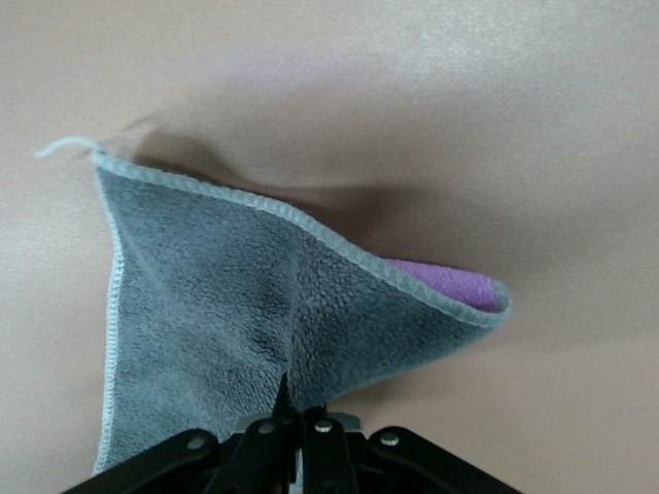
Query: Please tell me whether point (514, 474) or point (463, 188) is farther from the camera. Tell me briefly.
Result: Point (514, 474).
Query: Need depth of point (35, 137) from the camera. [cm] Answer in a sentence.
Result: That's 15.9 cm.
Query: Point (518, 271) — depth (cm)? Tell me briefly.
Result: Roughly 15.2 cm.
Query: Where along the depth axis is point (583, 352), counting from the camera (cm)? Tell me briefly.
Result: Around 16.0 cm.
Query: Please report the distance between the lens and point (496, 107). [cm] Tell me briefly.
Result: Estimated at 13.3 cm.
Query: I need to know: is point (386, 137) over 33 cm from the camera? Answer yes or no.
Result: no
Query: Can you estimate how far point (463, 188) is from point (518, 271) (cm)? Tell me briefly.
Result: roughly 3.9 cm
